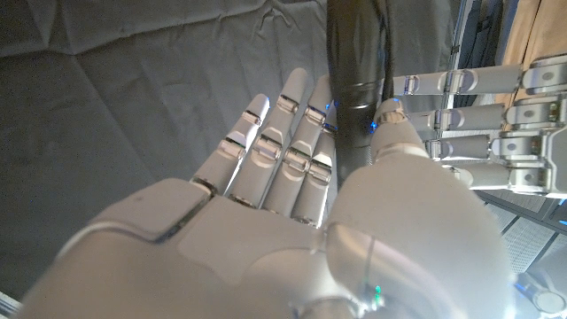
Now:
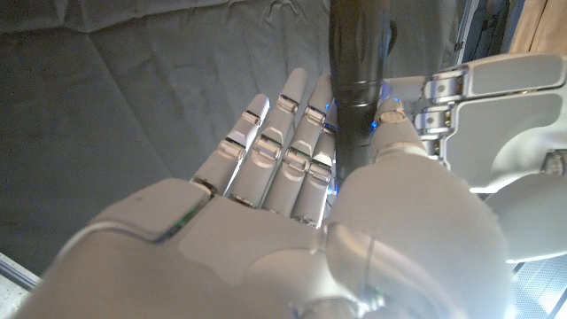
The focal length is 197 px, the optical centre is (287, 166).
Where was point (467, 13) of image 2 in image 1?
[462, 15]
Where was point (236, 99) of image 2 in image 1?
[231, 114]
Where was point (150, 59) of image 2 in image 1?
[139, 78]
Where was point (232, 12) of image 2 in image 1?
[223, 27]
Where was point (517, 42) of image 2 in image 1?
[513, 41]
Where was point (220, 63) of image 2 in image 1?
[212, 78]
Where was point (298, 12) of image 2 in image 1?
[290, 24]
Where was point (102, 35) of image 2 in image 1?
[88, 56]
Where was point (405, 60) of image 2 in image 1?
[401, 66]
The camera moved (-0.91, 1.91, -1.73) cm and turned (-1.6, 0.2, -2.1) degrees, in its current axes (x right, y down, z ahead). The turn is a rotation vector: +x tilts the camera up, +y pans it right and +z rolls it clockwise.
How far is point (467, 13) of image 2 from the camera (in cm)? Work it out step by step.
In image 1: (462, 15)
Lens distortion: small, but non-square pixels can throw off triangulation
Depth ≈ 75.7 cm
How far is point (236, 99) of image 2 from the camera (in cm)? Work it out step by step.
In image 1: (231, 114)
Lens distortion: small
With the camera's turn undone = (231, 114) rotated by (1.6, -0.2, 2.1) degrees = (232, 106)
Parallax in y = 106 − 99 = 7 px, too small to triangulate
Depth ≈ 52.3 cm
